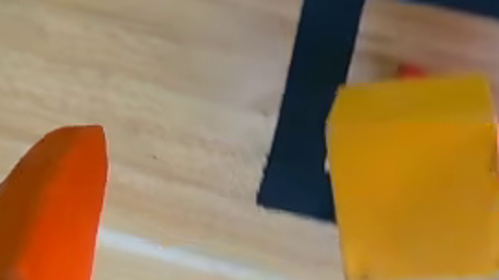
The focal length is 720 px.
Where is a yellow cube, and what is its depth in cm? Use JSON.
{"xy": [413, 140], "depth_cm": 16.1}
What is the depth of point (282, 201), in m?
0.259
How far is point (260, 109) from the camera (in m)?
0.250
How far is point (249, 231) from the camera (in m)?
0.264
